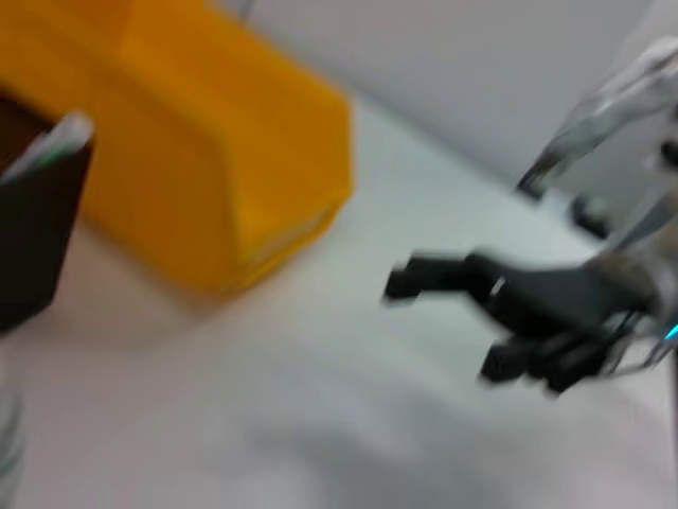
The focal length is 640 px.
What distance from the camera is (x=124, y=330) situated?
377 mm

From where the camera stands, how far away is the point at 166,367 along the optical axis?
0.369 meters

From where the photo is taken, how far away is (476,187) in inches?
32.49

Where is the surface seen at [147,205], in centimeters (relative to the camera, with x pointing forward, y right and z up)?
(39.3, -11.2, 3.2)

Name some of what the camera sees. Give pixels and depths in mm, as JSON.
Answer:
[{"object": "trash can", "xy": [212, 159], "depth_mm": 354}]

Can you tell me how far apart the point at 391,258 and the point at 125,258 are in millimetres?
257

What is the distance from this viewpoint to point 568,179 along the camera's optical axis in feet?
8.093

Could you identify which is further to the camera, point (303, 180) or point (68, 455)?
point (303, 180)

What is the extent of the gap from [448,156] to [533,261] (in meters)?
0.176

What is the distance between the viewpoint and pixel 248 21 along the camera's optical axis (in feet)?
2.755

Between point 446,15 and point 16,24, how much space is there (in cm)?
51.2

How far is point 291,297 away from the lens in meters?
0.479

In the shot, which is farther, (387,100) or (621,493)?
(387,100)

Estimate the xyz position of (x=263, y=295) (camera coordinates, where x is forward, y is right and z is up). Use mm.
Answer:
(465, -50, -27)

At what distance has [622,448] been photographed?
0.525m

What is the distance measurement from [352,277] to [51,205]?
11.32 inches

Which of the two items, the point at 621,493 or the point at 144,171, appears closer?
the point at 144,171

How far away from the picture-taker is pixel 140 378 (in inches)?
13.93
